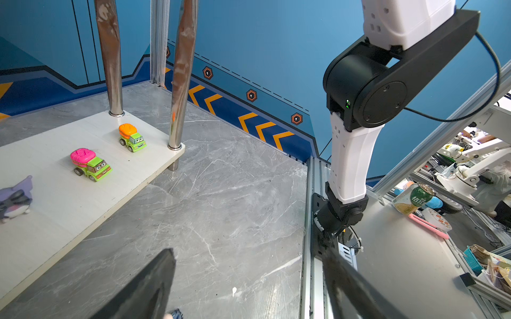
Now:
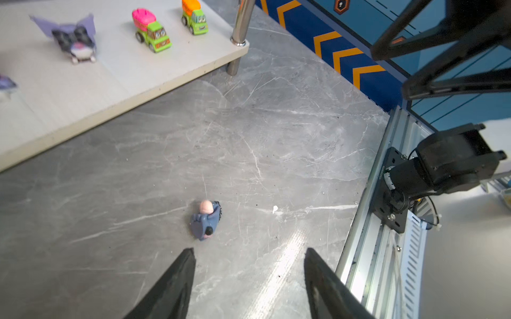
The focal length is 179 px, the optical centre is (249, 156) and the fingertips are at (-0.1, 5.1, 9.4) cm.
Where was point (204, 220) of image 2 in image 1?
out of view
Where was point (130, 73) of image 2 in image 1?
[71, 212]
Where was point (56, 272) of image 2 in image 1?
out of view
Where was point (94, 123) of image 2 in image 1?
[32, 281]
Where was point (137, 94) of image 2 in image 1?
[81, 232]
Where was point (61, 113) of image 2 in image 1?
out of view
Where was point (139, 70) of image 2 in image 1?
[81, 205]
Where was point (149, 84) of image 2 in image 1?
[92, 216]
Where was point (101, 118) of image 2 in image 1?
[40, 273]
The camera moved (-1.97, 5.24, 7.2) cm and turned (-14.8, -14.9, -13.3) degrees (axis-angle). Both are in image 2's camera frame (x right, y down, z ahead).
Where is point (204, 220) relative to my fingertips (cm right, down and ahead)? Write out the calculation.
In image 1: out of view, so can't triangulate
Depth ≈ 21.5 cm
Right of the camera ≈ -5.4 cm
Down from the camera ≈ 7.3 cm
From the fingertips = (right, down, depth) − fingertips = (-5.4, 7.3, 21.5) − (-0.1, 5.1, 9.4) = (-5.3, 2.2, 12.1) cm
Would closing now pinch that exact spot? no
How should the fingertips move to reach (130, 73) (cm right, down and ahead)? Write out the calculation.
In image 1: (71, 212)
Lens distortion: small, but non-square pixels can throw off triangulation
Depth ≈ 23.8 cm
Right of the camera ≈ -15.7 cm
Down from the camera ≈ -10.3 cm
From the fingertips = (right, down, depth) − fingertips = (-15.7, -10.3, 23.8) − (-0.1, 5.1, 9.4) = (-15.6, -15.4, 14.4) cm
Would closing now pinch that exact spot? no
